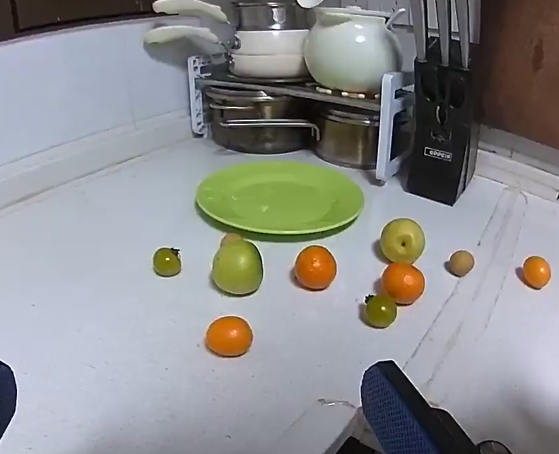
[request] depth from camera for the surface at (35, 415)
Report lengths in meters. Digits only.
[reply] 0.24
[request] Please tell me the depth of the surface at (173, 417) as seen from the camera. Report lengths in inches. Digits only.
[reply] 10
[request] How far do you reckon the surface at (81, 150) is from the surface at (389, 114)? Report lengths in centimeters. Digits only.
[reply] 49
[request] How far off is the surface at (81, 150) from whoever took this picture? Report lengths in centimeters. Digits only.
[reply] 63
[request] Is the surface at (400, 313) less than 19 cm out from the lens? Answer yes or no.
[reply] no
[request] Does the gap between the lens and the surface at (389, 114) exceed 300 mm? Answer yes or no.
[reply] yes
